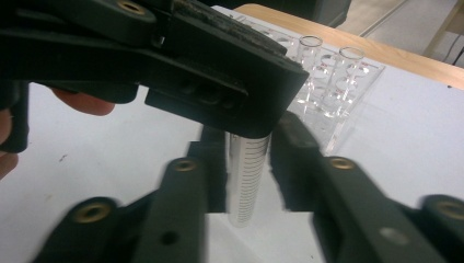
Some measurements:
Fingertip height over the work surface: 9.5 cm
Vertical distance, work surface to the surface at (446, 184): 0.0 cm
